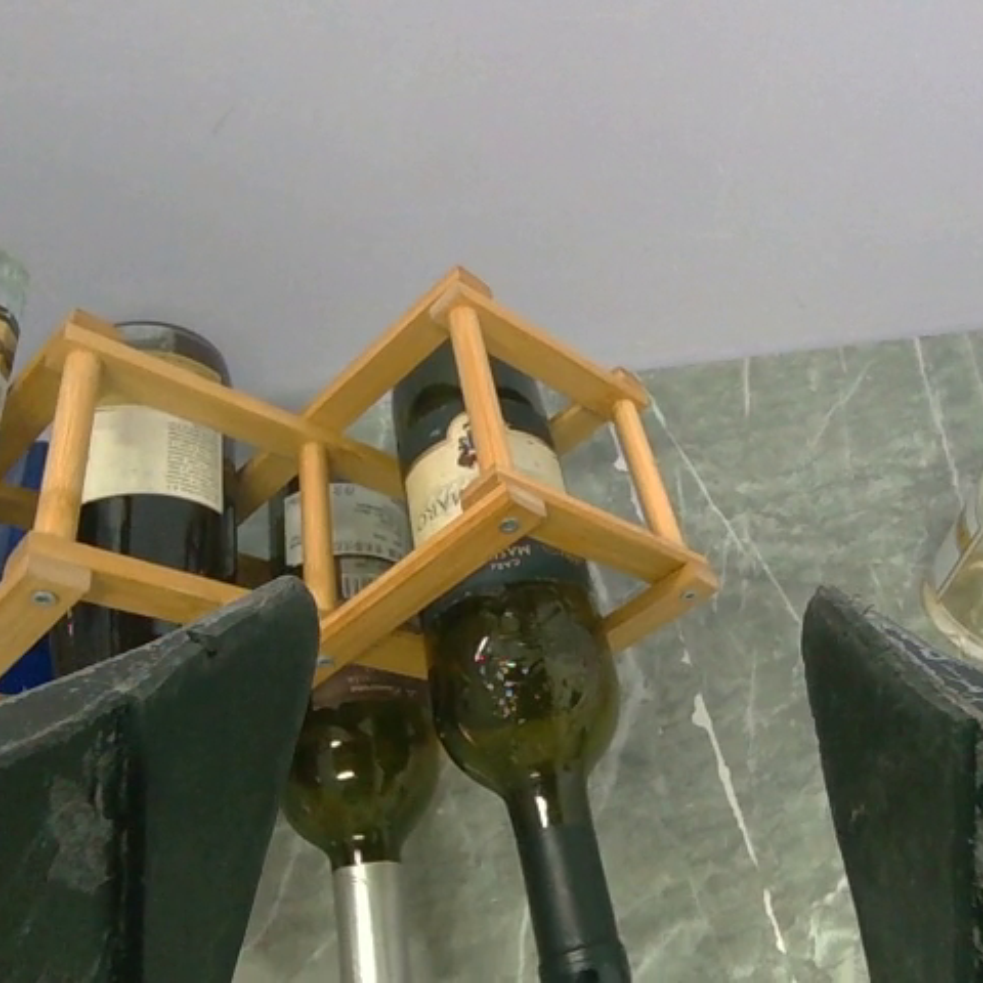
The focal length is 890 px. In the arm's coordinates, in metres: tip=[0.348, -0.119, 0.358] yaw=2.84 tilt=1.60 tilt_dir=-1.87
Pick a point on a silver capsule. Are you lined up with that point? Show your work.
Silver capsule: pixel (371, 920)
Where the gripper would land if lowered straight down: (542, 924)
Error right in the image ≈ -0.068 m
Error up in the image ≈ 0.018 m
Image right, in the arm's axes = (cos(yaw), sin(yaw)) = (cos(2.84), sin(2.84)) = (-0.955, 0.297)
Image up, in the arm's axes = (-sin(yaw), cos(yaw)) = (-0.297, -0.955)
Move = error right × image right + error up × image up = -0.068 × (-0.955, 0.297) + 0.018 × (-0.297, -0.955) = (0.060, -0.037) m
Goal = tip + move = (0.348, -0.119) + (0.060, -0.037) = (0.408, -0.156) m
Distance to move = √(0.060² + (-0.037)²) = 0.070 m
Lined up (within 0.02 m)? 0.070 ≥ 0.02, so no
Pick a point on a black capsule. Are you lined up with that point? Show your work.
Black capsule: pixel (564, 881)
Where the gripper would land if lowered straight down: (542, 924)
Error right in the image ≈ 0.007 m
Error up in the image ≈ 0.014 m
Image right, in the arm's axes = (cos(yaw), sin(yaw)) = (cos(2.84), sin(2.84)) = (-0.955, 0.297)
Image up, in the arm's axes = (-sin(yaw), cos(yaw)) = (-0.297, -0.955)
Move = error right × image right + error up × image up = 0.007 × (-0.955, 0.297) + 0.014 × (-0.297, -0.955) = (-0.011, -0.011) m
Goal = tip + move = (0.348, -0.119) + (-0.011, -0.011) = (0.337, -0.130) m
Distance to move = √((-0.011)² + (-0.011)²) = 0.016 m
Lined up (within 0.02 m)? 0.016 < 0.02, so yes
